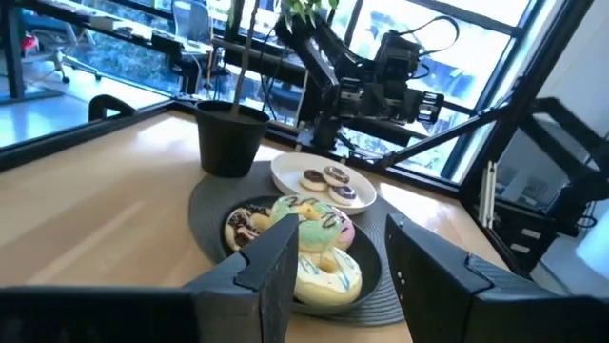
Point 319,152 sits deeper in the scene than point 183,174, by 23.0 centimetres.
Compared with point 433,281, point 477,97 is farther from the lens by 248.8 centimetres.
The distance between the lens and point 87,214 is 33.9 centimetres.
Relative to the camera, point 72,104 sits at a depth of 271.9 centimetres.
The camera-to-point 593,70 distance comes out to 138.3 centimetres.
